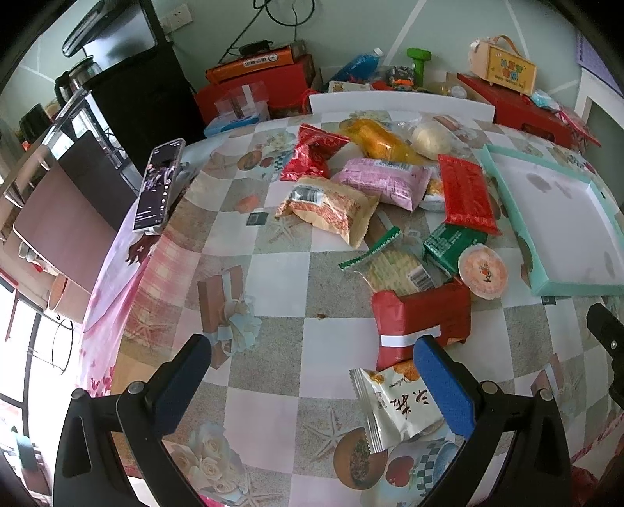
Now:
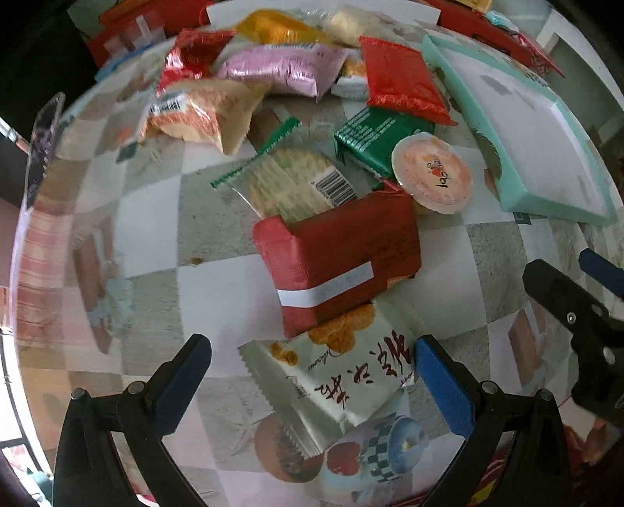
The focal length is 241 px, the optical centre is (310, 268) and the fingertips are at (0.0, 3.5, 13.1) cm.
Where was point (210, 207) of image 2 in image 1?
[333, 280]
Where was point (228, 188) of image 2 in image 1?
[351, 270]
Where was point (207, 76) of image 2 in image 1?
[328, 174]
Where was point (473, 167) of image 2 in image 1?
[512, 264]
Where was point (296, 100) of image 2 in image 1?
[394, 209]
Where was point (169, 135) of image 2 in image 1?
[300, 218]
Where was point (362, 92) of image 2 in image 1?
[439, 207]
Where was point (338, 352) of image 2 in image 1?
[409, 380]
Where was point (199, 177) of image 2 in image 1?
[325, 257]
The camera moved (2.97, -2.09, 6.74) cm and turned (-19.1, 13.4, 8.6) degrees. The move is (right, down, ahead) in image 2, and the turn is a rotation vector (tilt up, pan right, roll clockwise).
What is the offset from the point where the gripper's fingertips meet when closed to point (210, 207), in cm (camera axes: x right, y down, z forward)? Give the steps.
Match in image 1: (333, 280)
Lens distortion: too large to triangulate
Depth ≈ 13.6 cm
Right of the camera ≈ -6.2 cm
Down from the camera ≈ -3.8 cm
Offset = (right, down, depth) - fingertips = (-6.2, -3.8, 13.6) - (0.0, 3.5, 13.1) = (-6.2, -7.3, 0.5) cm
Would the fingertips close on that exact spot? no
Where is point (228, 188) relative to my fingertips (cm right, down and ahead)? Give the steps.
Match in image 1: (351, 270)
Lens distortion: too large to triangulate
Depth ≈ 13.8 cm
Right of the camera ≈ -5.1 cm
Down from the camera ≈ -5.0 cm
Offset = (right, down, depth) - fingertips = (-5.1, -5.0, 13.8) - (0.0, 3.5, 13.1) = (-5.1, -8.5, 0.7) cm
Would the fingertips close on that exact spot? no
